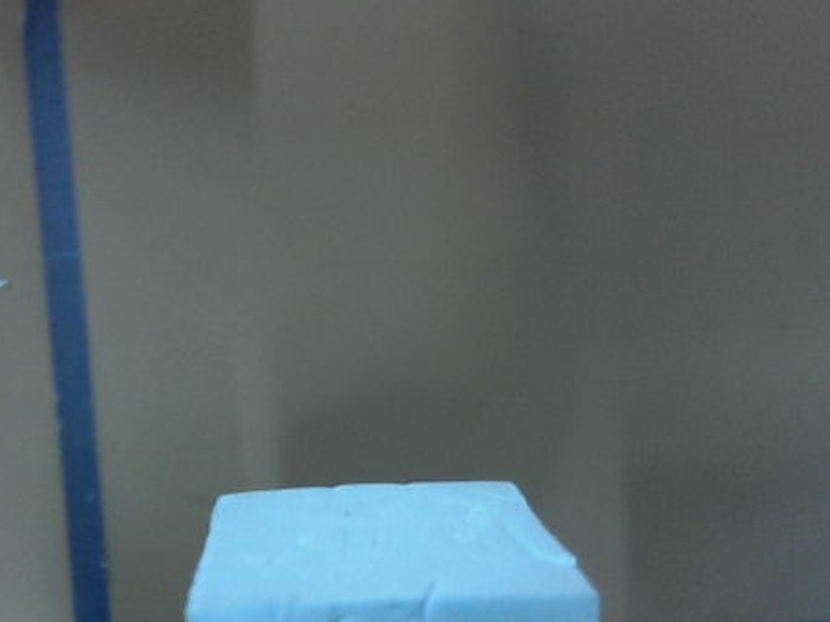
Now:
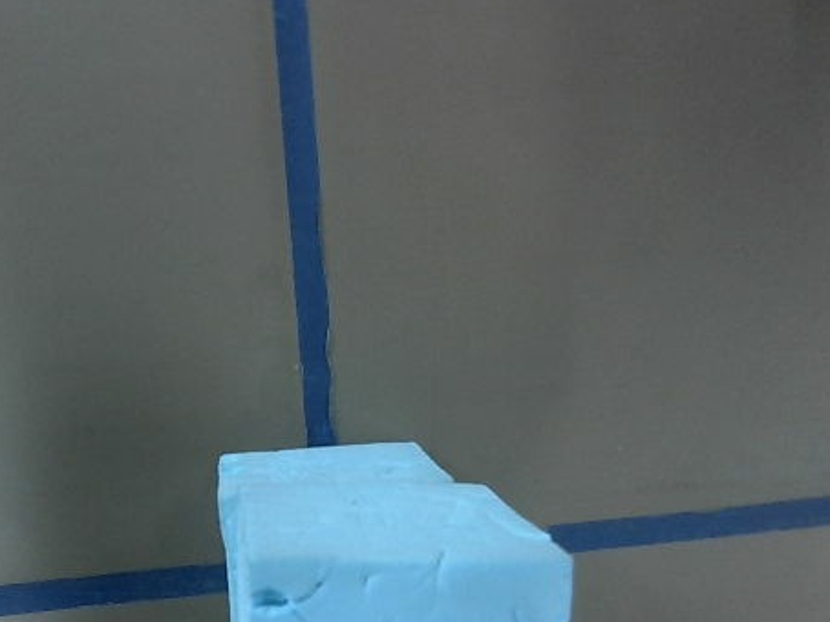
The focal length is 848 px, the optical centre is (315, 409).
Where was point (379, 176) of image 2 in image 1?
out of view
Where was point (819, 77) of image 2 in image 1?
out of view
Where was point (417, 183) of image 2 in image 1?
out of view
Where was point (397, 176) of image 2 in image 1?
out of view
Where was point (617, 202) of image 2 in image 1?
out of view
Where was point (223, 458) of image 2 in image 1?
out of view
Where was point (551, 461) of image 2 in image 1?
out of view
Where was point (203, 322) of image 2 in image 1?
out of view
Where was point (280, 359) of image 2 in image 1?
out of view
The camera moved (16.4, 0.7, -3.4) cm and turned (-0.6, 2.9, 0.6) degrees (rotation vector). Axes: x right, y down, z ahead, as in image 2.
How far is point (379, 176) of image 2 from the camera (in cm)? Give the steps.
Match in image 1: out of view, so can't triangulate
Depth by eye: about 26.4 cm
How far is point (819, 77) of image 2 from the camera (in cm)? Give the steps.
Match in image 1: out of view, so can't triangulate
Depth by eye: about 26.9 cm
